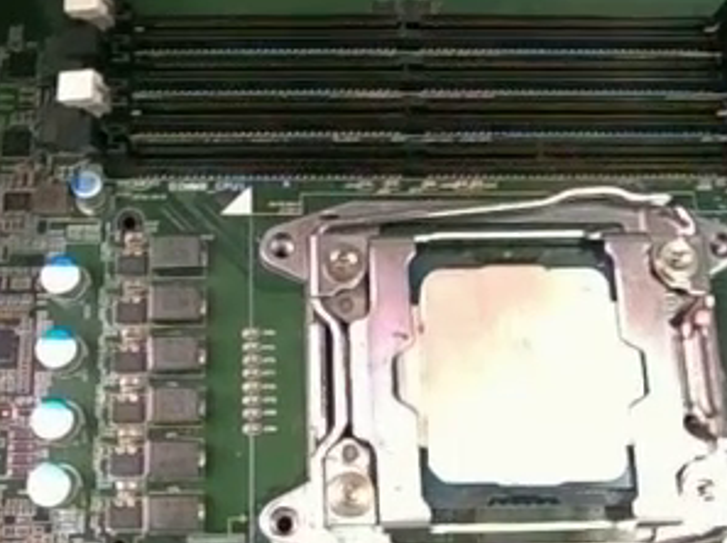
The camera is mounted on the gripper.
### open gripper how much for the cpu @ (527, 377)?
0.050 metres.

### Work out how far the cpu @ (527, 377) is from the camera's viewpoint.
0.194 metres.

